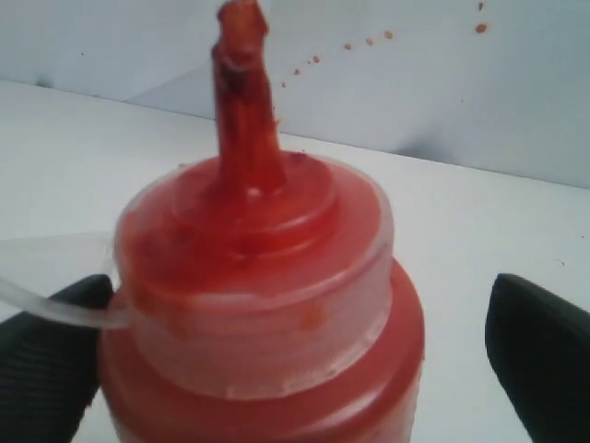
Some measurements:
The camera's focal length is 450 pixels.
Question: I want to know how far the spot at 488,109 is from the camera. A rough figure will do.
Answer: 0.44 m

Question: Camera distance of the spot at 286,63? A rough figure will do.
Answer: 0.51 m

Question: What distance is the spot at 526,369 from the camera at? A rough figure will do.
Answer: 0.10 m

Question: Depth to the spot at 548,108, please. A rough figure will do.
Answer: 0.41 m

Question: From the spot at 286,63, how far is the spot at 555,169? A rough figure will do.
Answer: 0.29 m

